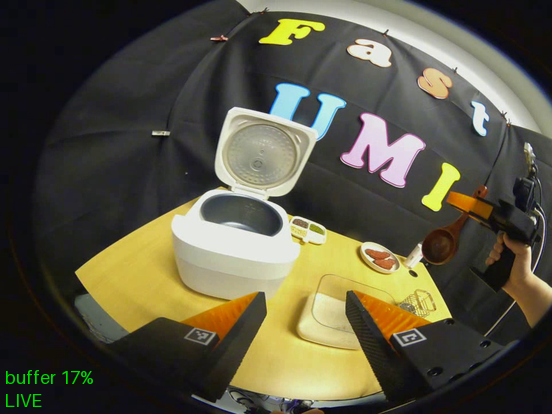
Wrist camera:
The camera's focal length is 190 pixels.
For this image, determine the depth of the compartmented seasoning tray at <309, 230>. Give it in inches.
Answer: Approximately 29.1 inches.
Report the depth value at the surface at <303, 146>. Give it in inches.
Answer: Estimated at 17.6 inches.
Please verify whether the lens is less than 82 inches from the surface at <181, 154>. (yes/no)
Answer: yes
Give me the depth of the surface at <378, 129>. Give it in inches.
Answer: It's 26.0 inches away.
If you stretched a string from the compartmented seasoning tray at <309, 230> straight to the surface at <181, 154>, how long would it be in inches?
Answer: About 31.4 inches.
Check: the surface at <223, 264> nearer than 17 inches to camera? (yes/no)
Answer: yes
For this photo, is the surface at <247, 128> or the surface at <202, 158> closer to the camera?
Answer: The surface at <247, 128> is closest.
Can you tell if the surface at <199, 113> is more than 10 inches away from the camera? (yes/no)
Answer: yes
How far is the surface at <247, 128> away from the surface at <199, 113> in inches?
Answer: The distance is about 23.4 inches.
